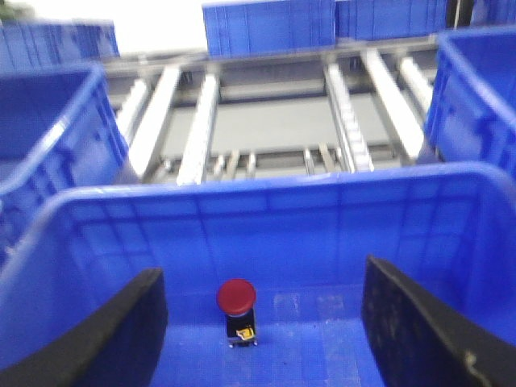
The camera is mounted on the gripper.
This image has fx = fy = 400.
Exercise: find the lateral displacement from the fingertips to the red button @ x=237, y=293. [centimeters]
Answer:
Roughly 2.2cm left.
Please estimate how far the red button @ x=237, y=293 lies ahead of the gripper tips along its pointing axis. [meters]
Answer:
The red button @ x=237, y=293 is 0.228m ahead.
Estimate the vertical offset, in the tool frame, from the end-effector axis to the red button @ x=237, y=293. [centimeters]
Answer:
Move 16.5cm down.
